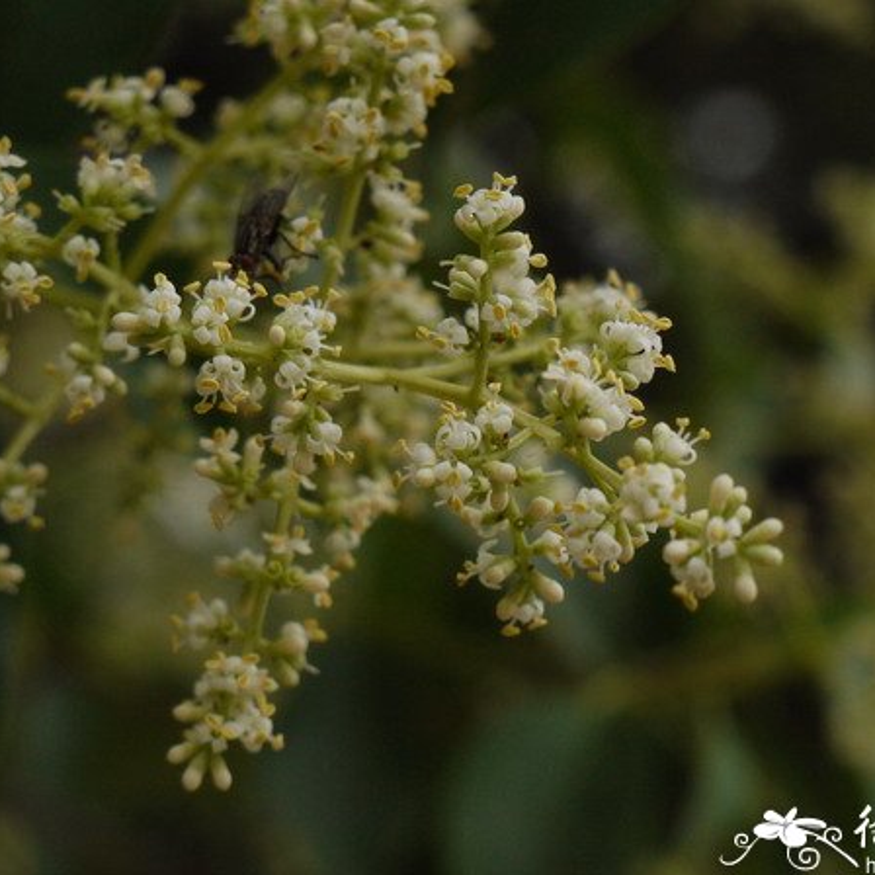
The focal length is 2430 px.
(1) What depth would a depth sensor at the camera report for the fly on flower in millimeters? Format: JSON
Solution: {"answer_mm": 196}
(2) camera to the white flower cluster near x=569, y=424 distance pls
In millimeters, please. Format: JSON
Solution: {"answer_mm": 178}
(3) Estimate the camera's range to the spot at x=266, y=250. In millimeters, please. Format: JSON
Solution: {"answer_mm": 196}
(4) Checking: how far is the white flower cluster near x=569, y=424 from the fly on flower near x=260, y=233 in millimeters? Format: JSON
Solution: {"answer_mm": 34}
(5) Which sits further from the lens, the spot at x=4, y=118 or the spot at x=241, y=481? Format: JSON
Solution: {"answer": "spot at x=4, y=118"}
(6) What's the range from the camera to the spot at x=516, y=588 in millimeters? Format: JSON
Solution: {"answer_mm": 182}
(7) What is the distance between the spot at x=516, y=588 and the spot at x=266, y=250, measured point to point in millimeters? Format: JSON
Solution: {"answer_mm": 36}
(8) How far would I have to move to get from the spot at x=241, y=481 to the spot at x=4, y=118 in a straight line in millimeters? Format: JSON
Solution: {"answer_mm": 61}
